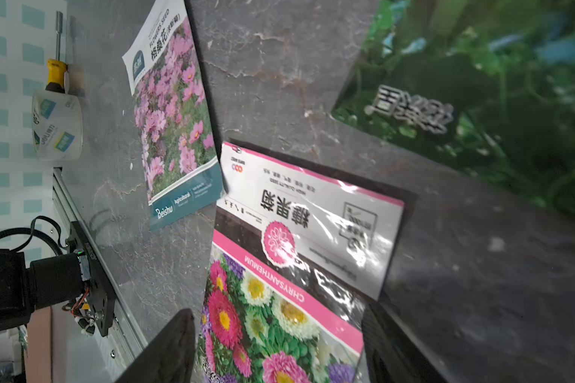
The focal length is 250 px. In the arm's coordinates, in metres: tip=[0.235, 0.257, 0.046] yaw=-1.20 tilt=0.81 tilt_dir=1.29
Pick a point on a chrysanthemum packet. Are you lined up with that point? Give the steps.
Chrysanthemum packet: at (285, 279)
Going straight down, the gripper lands at: (326, 296)
Gap right in the picture ~ -0.025 m
Gap up in the picture ~ 0.002 m
Picture right, in the arm's axes = (cos(yaw), sin(yaw)) = (cos(-1.20), sin(-1.20)) = (0.362, -0.932)
Picture up, in the arm's axes = (-sin(yaw), cos(yaw)) = (0.932, 0.362)
Move = gap right * picture right + gap up * picture up = -0.025 * (0.362, -0.932) + 0.002 * (0.932, 0.362) = (-0.007, 0.024) m
New position = tip + move = (0.235, 0.257) + (-0.007, 0.024) = (0.228, 0.281) m
Length of the move = sqrt((-0.007)**2 + 0.024**2) = 0.025 m
Lined up (within 0.02 m)? 0.025 >= 0.02, so no
